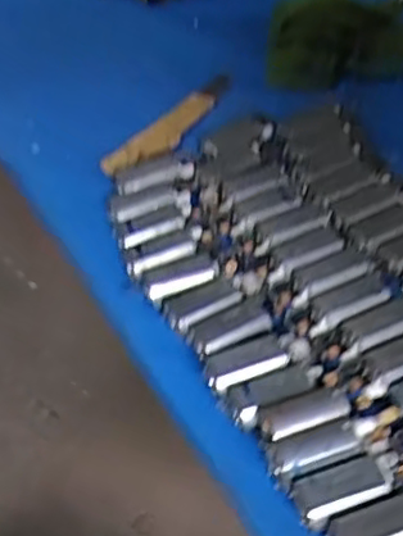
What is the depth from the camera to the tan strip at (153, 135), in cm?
47.0
